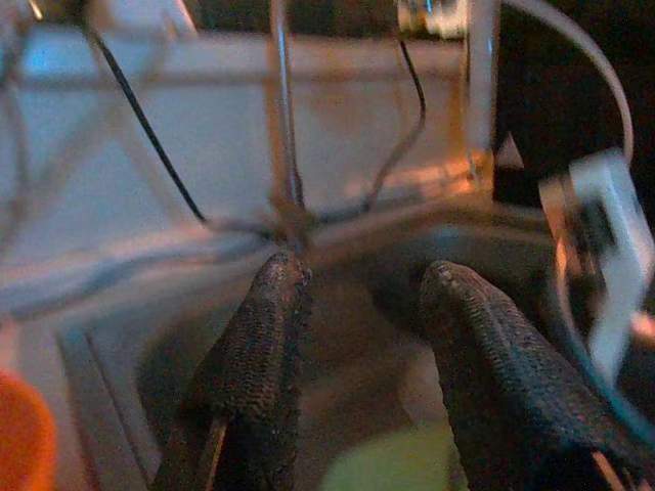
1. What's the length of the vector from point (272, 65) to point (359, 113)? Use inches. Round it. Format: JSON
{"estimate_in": 6}
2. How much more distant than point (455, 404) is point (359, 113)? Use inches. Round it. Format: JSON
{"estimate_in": 19}
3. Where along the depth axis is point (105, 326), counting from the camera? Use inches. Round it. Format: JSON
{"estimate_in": 14}
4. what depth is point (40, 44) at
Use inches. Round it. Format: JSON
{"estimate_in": 13}
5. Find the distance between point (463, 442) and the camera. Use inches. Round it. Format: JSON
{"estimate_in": 3}
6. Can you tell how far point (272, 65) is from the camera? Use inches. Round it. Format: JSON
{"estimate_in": 18}
